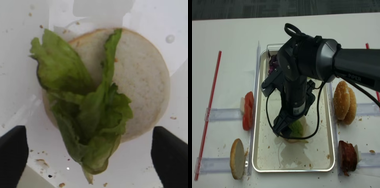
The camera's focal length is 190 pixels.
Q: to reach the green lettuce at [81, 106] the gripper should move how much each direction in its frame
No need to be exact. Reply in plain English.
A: Using the gripper's own axes, the move from the fingertips to the green lettuce at [81, 106] is 0.00m to the left, 0.02m up and 0.01m forward.
